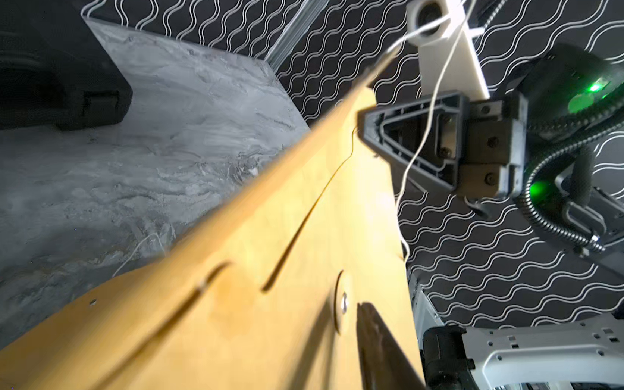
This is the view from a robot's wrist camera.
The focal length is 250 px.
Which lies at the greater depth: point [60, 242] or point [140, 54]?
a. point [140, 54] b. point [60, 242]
a. point [140, 54]

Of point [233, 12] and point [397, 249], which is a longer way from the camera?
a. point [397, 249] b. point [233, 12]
b. point [233, 12]

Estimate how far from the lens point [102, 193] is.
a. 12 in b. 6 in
a. 12 in

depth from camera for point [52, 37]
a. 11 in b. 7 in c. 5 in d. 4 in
a. 11 in

